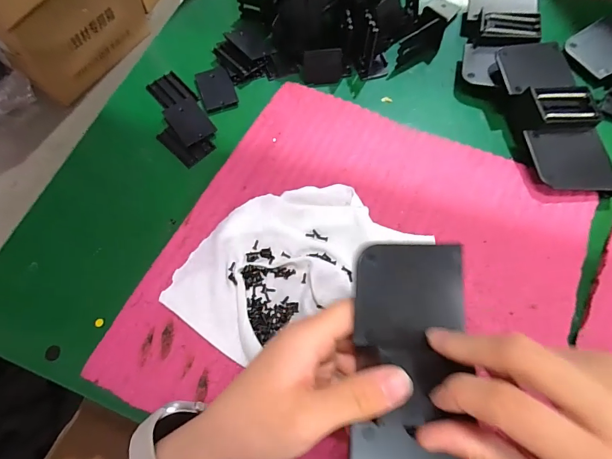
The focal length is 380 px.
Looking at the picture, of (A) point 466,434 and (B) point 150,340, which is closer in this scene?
(A) point 466,434

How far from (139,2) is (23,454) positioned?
1481 mm

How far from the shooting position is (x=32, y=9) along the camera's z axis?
3.305 feet

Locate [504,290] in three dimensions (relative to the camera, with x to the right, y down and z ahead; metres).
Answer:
(0.157, 0.049, 0.312)

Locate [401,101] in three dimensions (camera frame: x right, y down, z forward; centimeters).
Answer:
(9.8, -13.3, 40.1)

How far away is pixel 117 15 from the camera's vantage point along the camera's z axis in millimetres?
1320

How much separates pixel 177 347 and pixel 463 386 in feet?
0.665

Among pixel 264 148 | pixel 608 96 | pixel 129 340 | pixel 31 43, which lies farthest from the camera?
pixel 31 43

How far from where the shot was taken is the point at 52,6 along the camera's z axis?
3.547ft

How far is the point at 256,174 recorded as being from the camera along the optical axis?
0.348 m

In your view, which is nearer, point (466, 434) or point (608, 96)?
point (466, 434)

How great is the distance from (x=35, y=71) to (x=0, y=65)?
205 millimetres

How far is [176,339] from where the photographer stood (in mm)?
288

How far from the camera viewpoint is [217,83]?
39.9 cm

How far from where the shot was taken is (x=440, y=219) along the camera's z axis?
33.6 centimetres

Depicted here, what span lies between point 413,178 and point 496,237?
0.086 meters

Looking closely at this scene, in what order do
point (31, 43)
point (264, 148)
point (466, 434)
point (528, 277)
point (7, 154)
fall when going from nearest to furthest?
point (466, 434) → point (528, 277) → point (264, 148) → point (31, 43) → point (7, 154)

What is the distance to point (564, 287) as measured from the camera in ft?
1.030

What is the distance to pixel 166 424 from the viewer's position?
0.733 ft

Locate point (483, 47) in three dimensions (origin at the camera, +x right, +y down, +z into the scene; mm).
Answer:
(183, -190, 406)

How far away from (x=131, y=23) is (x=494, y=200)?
60.68 inches

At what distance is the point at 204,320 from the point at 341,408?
143 millimetres
